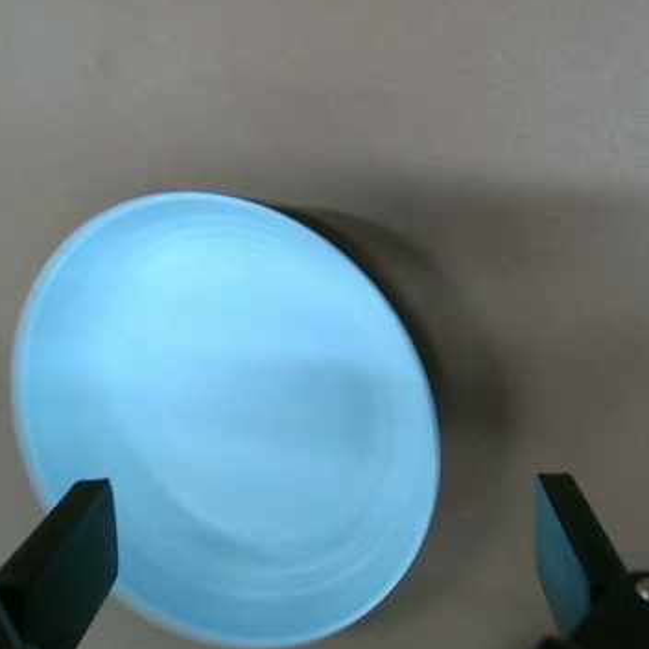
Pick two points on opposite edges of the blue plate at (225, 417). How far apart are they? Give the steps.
True size ~ 19.8 cm
Edge pixels: (75, 233), (380, 601)
Size in the image = sqrt((380 - 75)**2 + (601 - 233)**2) = 478 px
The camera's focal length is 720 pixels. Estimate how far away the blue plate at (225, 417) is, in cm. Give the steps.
Distance = focal length * true size / size in the image = 720 * 19.8 / 478 = 29.8 cm
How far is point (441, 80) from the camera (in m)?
0.28
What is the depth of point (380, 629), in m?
0.31
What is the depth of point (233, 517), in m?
0.32
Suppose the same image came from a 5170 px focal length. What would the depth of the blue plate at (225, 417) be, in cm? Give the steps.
Distance = focal length * true size / size in the image = 5170 * 19.8 / 478 = 214.2 cm
